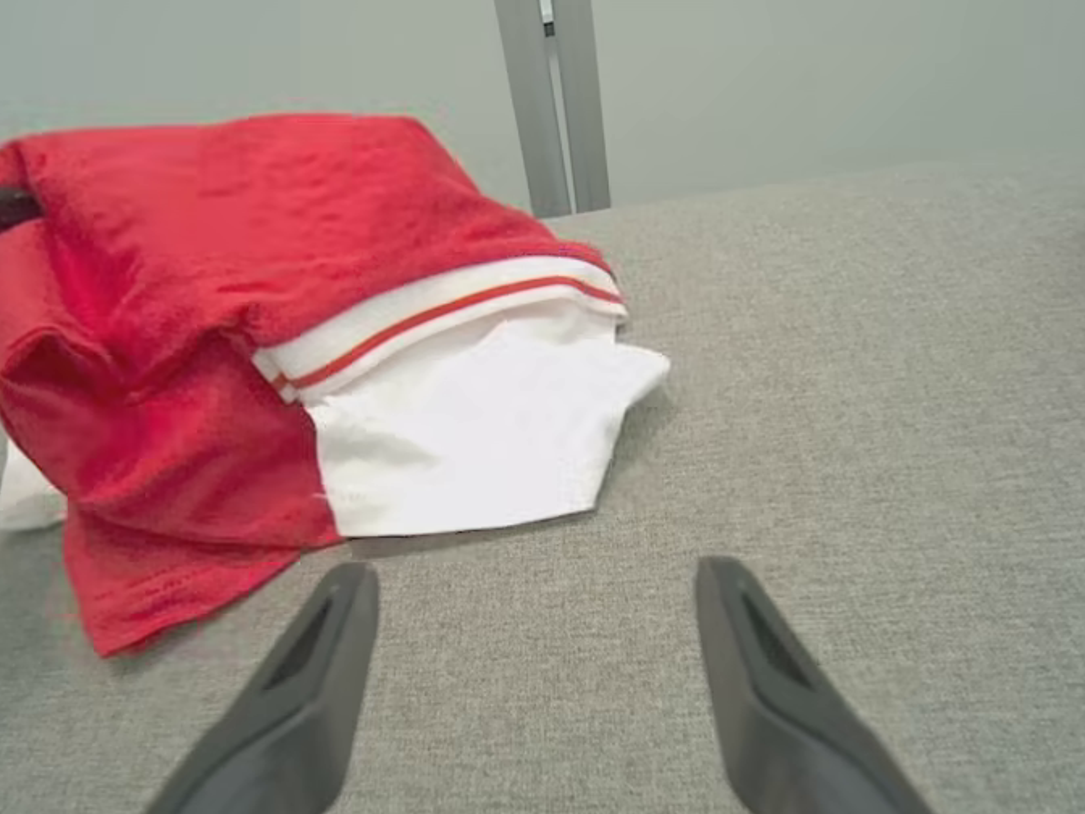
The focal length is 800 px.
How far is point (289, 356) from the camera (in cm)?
24.8
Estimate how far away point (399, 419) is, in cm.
25.8
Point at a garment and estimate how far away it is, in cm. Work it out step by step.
Location: (302, 356)
Endpoints: (239, 121), (364, 534)
Apparent span = √((364 - 239)² + (534 - 121)²) = 432 px
True span ≈ 14.6 cm
Distance = focal length · true span / apparent span = 800 · 14.6 / 432 = 27.0 cm
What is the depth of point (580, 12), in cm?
65.2
